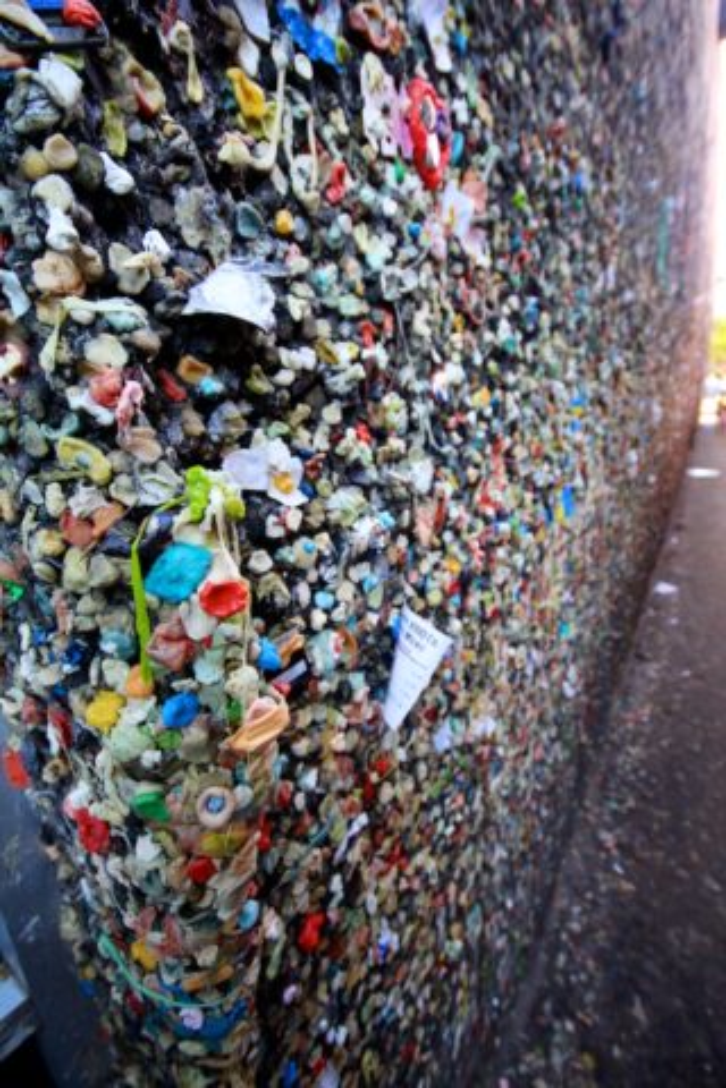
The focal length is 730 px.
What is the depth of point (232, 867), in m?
0.32
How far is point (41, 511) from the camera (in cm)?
29.6
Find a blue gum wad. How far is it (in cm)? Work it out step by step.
Location: (178, 572)
Endpoints: (148, 592), (205, 549)
Size in the image = sqrt((205 - 148)^2 + (592 - 549)^2) = 71 px
Real size ≈ 2.8 cm
Depth = focal length * real size / size in the image = 730 * 2.8 / 71 = 28.8 cm
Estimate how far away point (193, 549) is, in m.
0.29
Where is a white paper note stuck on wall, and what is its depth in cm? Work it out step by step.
Location: (411, 665)
Endpoints: (393, 728), (427, 622)
Size in the image = sqrt((427 - 393)^2 + (728 - 622)^2) = 111 px
Real size ≈ 7.2 cm
Depth = focal length * real size / size in the image = 730 * 7.2 / 111 = 47.4 cm
